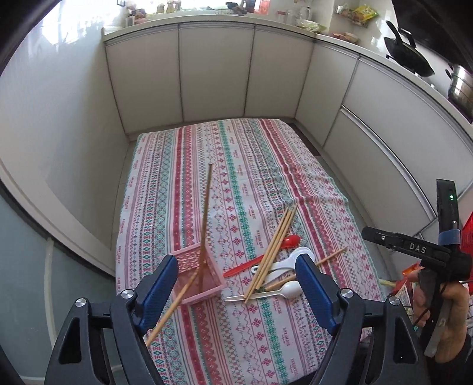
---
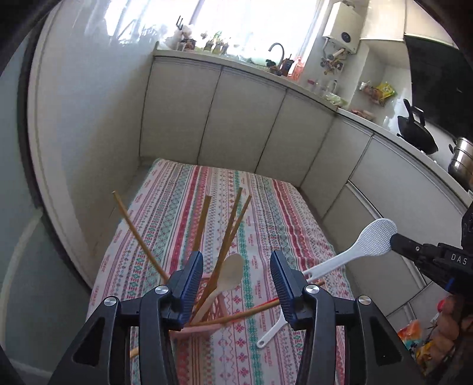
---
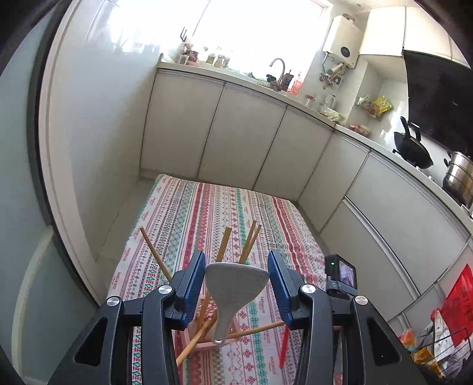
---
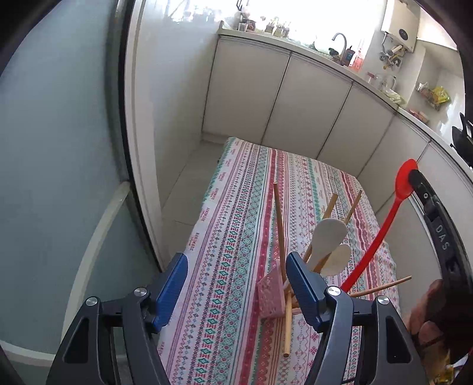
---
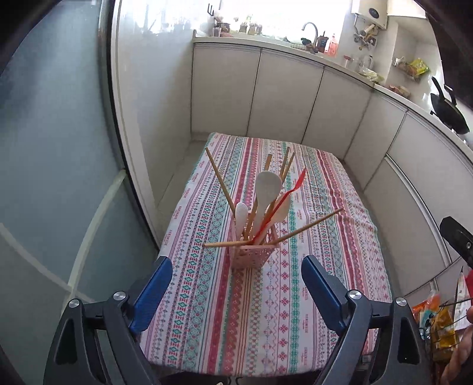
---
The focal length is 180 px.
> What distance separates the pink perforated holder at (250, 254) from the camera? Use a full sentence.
The camera sees the pink perforated holder at (250, 254) at a depth of 12.1 inches.
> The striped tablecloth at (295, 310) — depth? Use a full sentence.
From the viewpoint of this photo, the striped tablecloth at (295, 310) is 12.2 inches away.
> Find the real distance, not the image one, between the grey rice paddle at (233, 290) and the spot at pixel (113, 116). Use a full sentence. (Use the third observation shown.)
The real-world distance between the grey rice paddle at (233, 290) and the spot at pixel (113, 116) is approximately 28.0 inches.
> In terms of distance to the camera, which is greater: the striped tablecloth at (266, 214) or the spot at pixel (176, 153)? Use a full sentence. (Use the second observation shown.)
Given the striped tablecloth at (266, 214) and the spot at pixel (176, 153), the farther one from the lens is the spot at pixel (176, 153).
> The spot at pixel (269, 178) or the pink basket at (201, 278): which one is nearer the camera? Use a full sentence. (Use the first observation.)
Out of the spot at pixel (269, 178) and the pink basket at (201, 278), closest to the camera is the pink basket at (201, 278).
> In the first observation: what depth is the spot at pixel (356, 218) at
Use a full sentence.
The distance from the camera to the spot at pixel (356, 218) is 33.3 inches.
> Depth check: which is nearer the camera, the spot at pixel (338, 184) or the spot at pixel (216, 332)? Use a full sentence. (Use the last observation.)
From the camera's viewpoint, the closer of the spot at pixel (338, 184) and the spot at pixel (216, 332) is the spot at pixel (216, 332).
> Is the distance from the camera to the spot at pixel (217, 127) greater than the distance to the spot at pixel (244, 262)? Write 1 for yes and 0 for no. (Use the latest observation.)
1
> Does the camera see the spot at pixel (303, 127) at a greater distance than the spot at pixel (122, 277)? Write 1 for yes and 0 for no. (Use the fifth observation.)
1
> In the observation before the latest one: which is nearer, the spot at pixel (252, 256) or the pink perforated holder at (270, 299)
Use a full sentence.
Comparing the spot at pixel (252, 256) with the pink perforated holder at (270, 299), the nearer to the camera is the pink perforated holder at (270, 299).
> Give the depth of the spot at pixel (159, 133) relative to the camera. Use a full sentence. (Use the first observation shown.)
The depth at the spot at pixel (159, 133) is 22.7 inches.
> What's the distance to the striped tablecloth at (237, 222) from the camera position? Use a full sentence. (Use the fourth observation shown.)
From where the picture was taken, the striped tablecloth at (237, 222) is about 15.8 inches away.
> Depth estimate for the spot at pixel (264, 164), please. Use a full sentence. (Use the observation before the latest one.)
The depth of the spot at pixel (264, 164) is 22.6 inches.
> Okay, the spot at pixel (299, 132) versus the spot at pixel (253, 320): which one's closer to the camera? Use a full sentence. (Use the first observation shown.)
Depth-wise, of the spot at pixel (299, 132) and the spot at pixel (253, 320), the nearer is the spot at pixel (253, 320).
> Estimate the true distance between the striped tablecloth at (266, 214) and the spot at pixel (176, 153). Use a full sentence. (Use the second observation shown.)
The distance from the striped tablecloth at (266, 214) to the spot at pixel (176, 153) is 31.5 inches.
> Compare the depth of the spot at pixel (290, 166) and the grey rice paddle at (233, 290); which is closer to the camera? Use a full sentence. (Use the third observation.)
Between the spot at pixel (290, 166) and the grey rice paddle at (233, 290), the one more in the foreground is the grey rice paddle at (233, 290).
